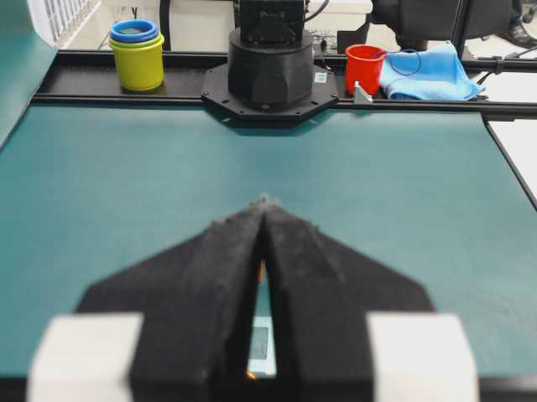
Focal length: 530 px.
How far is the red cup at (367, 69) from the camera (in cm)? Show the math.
Actual size ≈ 5.4 cm
Edges: (345, 67), (380, 71)
Apparent size = √((380 − 345)² + (71 − 67)²) = 35 px
Depth = focal length × actual size / apparent size = 530 × 5.4 / 35 = 81.8 cm
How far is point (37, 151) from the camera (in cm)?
71.9
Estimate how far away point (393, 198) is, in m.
0.634
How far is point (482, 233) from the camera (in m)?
0.581
